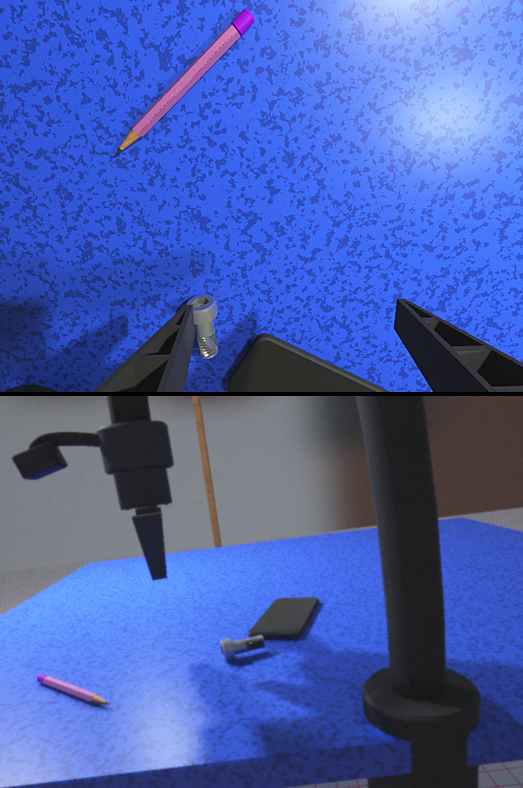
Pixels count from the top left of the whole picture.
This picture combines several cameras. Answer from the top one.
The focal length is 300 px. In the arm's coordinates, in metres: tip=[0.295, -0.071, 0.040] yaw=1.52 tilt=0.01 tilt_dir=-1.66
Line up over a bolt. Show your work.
Bolt: pixel (204, 324)
Spot straight below the gripper: (275, 233)
Offset right in the image ≈ -0.059 m
Offset up in the image ≈ -0.067 m
Image right, in the arm's axes = (cos(yaw), sin(yaw)) = (cos(1.52), sin(1.52)) = (0.051, 0.999)
Image up, in the arm's axes = (-sin(yaw), cos(yaw)) = (-0.999, 0.051)
Move = offset right × image right + offset up × image up = -0.059 × (0.051, 0.999) + (-0.067) × (-0.999, 0.051) = (0.064, -0.062) m
Target = tip + move = (0.295, -0.071) + (0.064, -0.062) = (0.359, -0.133) m
Distance to move = √(0.064² + (-0.062)²) = 0.089 m
Already lined up (within 0.02 m)? 0.089 ≥ 0.02, so no
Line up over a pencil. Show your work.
Pencil: pixel (189, 77)
Spot straight below the gripper: (275, 233)
Offset right in the image ≈ -0.057 m
Offset up in the image ≈ 0.117 m
Image right, in the arm's axes = (cos(yaw), sin(yaw)) = (cos(1.52), sin(1.52)) = (0.051, 0.999)
Image up, in the arm's axes = (-sin(yaw), cos(yaw)) = (-0.999, 0.051)
Move = offset right × image right + offset up × image up = -0.057 × (0.051, 0.999) + 0.117 × (-0.999, 0.051) = (-0.120, -0.051) m
Target = tip + move = (0.295, -0.071) + (-0.120, -0.051) = (0.175, -0.122) m
Distance to move = √((-0.120)² + (-0.051)²) = 0.130 m
Already lined up (within 0.02 m)? 0.130 ≥ 0.02, so no
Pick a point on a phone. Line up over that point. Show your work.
Phone: pixel (300, 379)
Spot straight below the gripper: (275, 233)
Offset right in the image ≈ 0.020 m
Offset up in the image ≈ -0.136 m
Image right, in the arm's axes = (cos(yaw), sin(yaw)) = (cos(1.52), sin(1.52)) = (0.051, 0.999)
Image up, in the arm's axes = (-sin(yaw), cos(yaw)) = (-0.999, 0.051)
Move = offset right × image right + offset up × image up = 0.020 × (0.051, 0.999) + (-0.136) × (-0.999, 0.051) = (0.137, 0.013) m
Target = tip + move = (0.295, -0.071) + (0.137, 0.013) = (0.432, -0.058) m
Distance to move = √(0.137² + 0.013²) = 0.138 m
Already lined up (within 0.02 m)? 0.138 ≥ 0.02, so no
